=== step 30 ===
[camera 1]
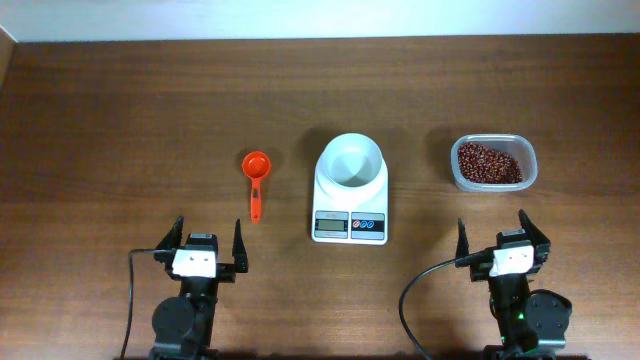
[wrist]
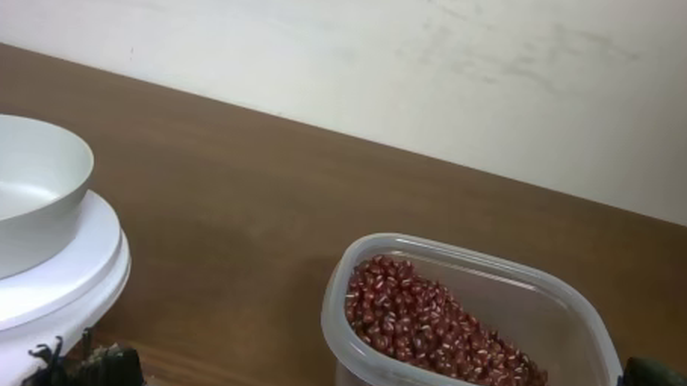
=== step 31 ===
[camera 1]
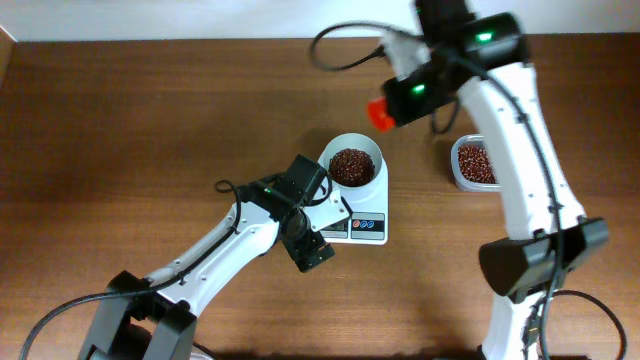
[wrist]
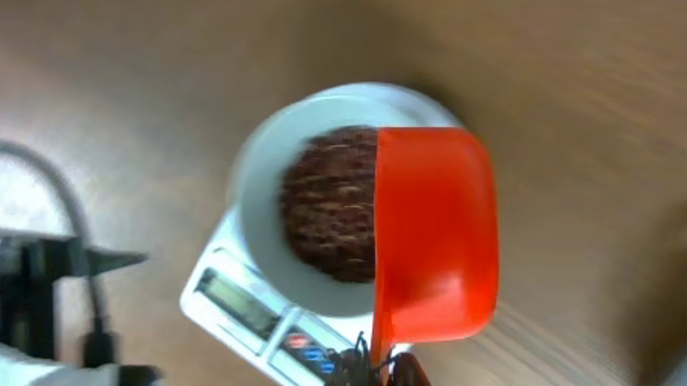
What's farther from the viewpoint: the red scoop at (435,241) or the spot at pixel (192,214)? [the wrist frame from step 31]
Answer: The spot at pixel (192,214)
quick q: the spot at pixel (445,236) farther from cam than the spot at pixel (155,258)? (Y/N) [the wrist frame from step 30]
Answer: Y
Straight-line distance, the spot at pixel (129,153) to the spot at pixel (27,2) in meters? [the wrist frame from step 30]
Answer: 0.299 m
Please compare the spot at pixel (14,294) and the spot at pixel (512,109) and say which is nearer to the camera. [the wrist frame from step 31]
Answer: The spot at pixel (14,294)
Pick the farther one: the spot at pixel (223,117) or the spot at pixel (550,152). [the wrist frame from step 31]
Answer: The spot at pixel (223,117)
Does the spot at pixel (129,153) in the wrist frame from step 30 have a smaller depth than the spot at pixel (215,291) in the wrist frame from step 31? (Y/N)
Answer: N
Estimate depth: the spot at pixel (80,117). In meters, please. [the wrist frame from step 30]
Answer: 0.529 m
